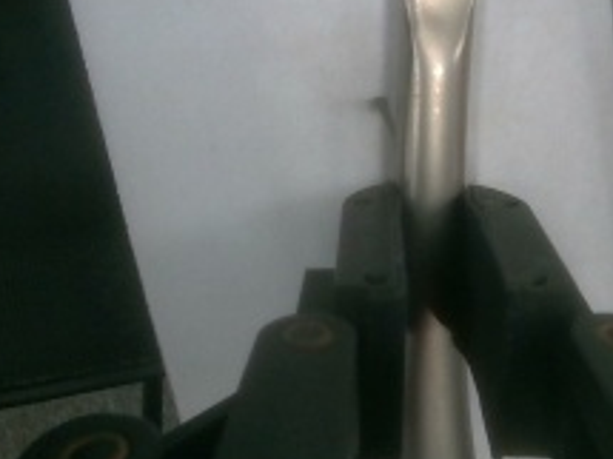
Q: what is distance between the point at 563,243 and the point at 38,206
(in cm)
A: 16.8 cm
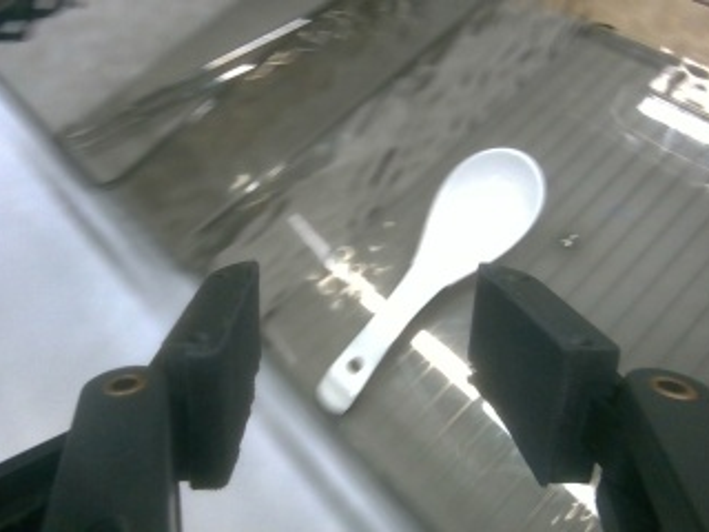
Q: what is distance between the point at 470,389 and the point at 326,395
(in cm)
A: 5.8 cm
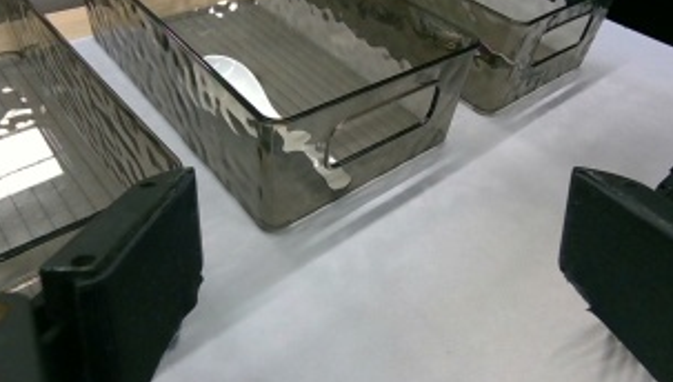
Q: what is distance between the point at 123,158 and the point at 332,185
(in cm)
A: 10.8 cm
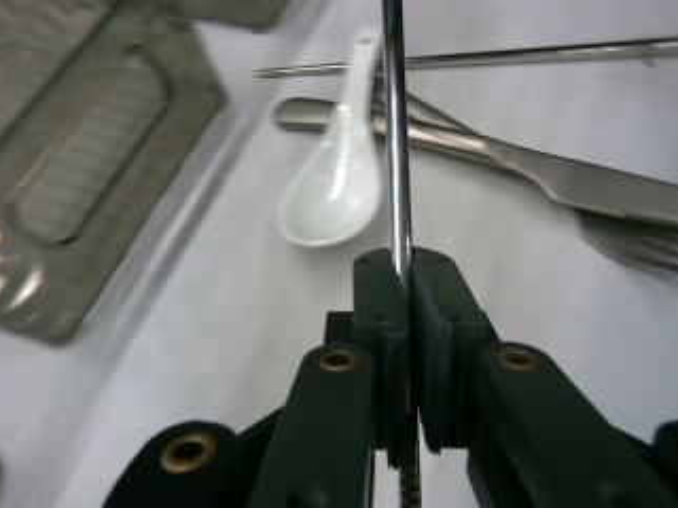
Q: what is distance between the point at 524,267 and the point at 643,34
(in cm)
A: 14.5 cm
